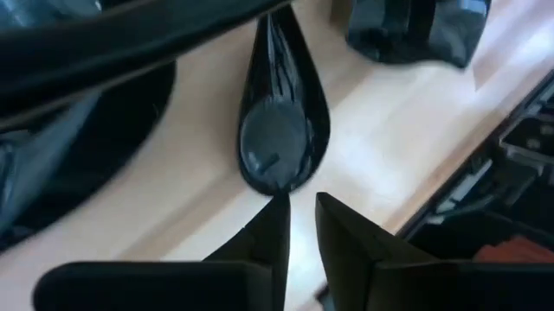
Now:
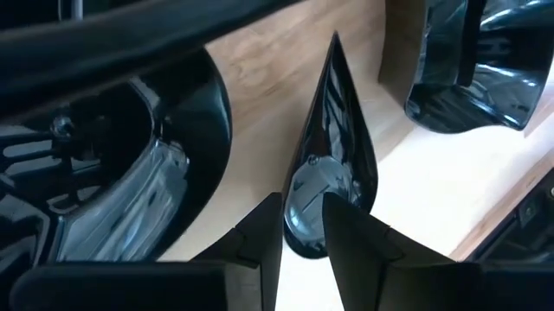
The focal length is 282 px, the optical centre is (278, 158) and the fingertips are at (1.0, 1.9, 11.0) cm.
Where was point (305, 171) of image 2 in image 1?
[257, 115]
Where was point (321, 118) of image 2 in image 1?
[268, 63]
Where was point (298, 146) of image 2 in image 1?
[245, 87]
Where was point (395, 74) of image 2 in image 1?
[346, 11]
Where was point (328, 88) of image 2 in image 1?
[272, 34]
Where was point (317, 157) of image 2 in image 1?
[268, 102]
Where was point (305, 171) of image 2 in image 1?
[257, 114]
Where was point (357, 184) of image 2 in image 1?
[309, 123]
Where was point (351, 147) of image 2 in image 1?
[300, 87]
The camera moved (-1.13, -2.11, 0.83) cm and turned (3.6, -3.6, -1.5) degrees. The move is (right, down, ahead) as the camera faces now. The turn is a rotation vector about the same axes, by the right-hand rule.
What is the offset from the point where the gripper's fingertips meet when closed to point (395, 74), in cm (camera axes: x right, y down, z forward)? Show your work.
Match in image 1: (346, 11)
Lens distortion: small
With the camera's turn undone = (346, 11) rotated by (-3.6, 3.6, 1.5) degrees = (366, 33)
Disparity in y = 33 - 74 = -41 px
Pixels from centre = 33 - 158 = -125 px
Depth = (focal length * move down - pixels from centre * move ahead) / disparity = (282 * (-2.11) - (-125) * 0.83) / (-41) = (-595.02 - (-103.75)) / (-41) = -491.27 / (-41) = 12.0 cm
Right of the camera = (x - centre x) * depth / focal length = (395 - 278) * 12.0 / 282 = 5.0 cm
Down from the camera = (y - centre y) * depth / focal length = (74 - 158) * 12.0 / 282 = -3.6 cm
From the fingertips = (right, down, depth) - fingertips = (5.0, -3.6, 12.0) - (1.0, 1.9, 11.0) = (4.0, -5.5, 1.0) cm
Between the fingers? no
